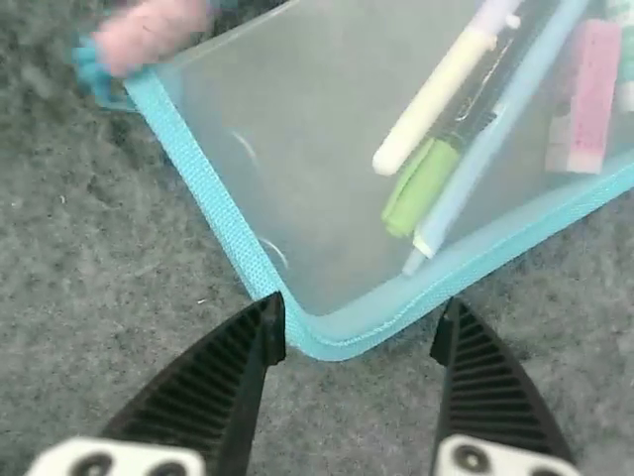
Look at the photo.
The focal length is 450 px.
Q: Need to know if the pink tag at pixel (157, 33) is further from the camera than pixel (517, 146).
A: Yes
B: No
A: B
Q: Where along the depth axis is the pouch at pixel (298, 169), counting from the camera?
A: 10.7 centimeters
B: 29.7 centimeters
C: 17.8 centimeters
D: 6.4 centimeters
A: C
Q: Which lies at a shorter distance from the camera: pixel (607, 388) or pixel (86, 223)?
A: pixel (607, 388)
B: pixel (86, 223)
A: B
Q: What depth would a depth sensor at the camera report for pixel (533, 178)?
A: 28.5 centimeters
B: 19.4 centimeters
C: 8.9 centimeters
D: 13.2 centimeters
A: B
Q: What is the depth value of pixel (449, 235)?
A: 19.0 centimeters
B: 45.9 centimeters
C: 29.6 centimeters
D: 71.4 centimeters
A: A
